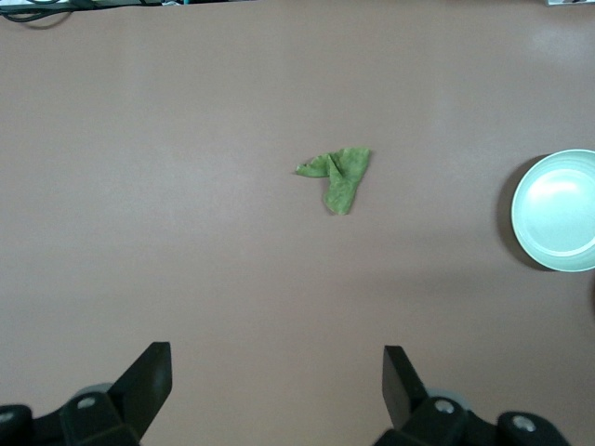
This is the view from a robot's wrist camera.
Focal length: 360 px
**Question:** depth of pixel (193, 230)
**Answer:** 62.3 cm

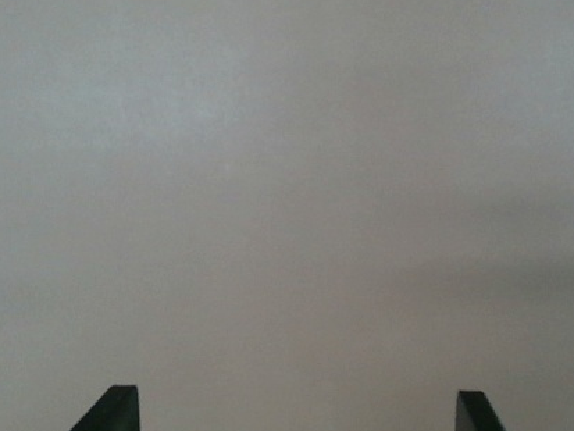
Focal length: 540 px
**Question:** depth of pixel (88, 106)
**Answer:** 63.6 cm

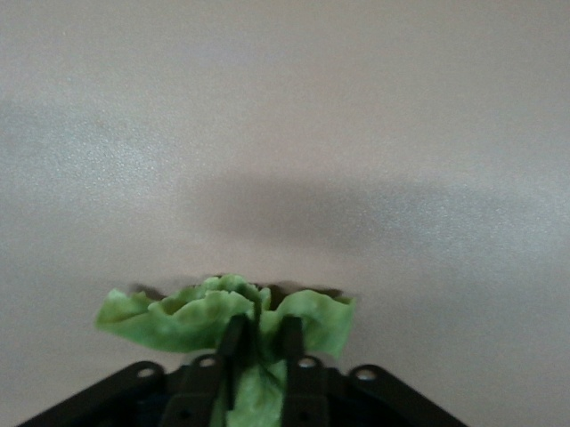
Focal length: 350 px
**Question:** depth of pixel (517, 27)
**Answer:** 17.1 cm

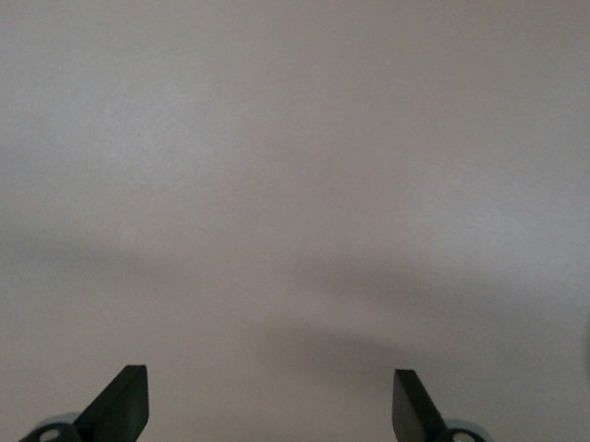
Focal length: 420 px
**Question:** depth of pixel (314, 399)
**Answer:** 37.3 cm

